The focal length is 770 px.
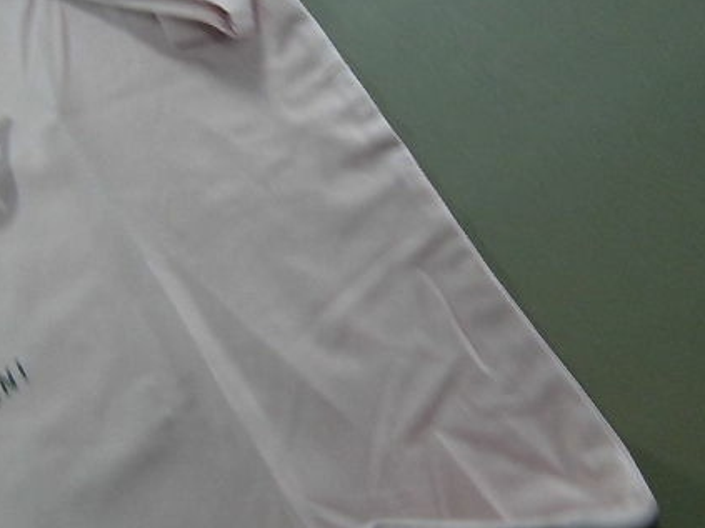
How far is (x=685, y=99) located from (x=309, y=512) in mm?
202

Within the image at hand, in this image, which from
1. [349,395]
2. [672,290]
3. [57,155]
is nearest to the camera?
[672,290]

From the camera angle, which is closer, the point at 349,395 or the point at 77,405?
the point at 349,395

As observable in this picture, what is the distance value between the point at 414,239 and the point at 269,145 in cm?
7.2

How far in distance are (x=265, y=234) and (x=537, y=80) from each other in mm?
121

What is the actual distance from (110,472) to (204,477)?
40 mm

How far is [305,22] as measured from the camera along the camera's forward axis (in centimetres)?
31.8

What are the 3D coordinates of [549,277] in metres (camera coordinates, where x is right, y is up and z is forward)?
(0.071, -0.005, 0.282)

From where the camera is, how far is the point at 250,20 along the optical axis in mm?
324

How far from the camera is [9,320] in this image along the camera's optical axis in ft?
1.085

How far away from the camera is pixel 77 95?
341 millimetres

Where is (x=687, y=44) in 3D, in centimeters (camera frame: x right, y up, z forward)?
(12.1, 8.0, 28.1)

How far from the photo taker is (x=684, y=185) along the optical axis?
0.901 feet

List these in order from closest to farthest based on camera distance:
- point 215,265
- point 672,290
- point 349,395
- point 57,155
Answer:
1. point 672,290
2. point 349,395
3. point 215,265
4. point 57,155

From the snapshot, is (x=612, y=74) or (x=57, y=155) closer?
(x=612, y=74)

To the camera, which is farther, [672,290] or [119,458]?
[119,458]

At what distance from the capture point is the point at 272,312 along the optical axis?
304 millimetres

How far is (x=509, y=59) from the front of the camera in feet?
0.971

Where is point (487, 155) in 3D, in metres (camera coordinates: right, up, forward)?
(0.051, 0.041, 0.293)

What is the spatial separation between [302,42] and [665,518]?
0.222m

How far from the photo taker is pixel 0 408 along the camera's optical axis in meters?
0.327

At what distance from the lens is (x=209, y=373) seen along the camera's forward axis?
1.005ft

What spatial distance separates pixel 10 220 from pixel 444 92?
0.655 feet
